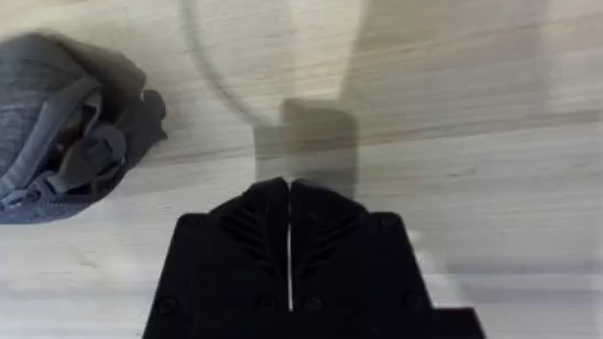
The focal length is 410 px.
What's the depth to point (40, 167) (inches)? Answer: The depth of point (40, 167) is 6.8 in.
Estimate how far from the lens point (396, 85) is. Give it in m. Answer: Point (396, 85) is at a depth of 0.179 m.
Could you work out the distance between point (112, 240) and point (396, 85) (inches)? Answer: The distance of point (112, 240) from point (396, 85) is about 8.3 in.
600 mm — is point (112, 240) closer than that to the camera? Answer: yes
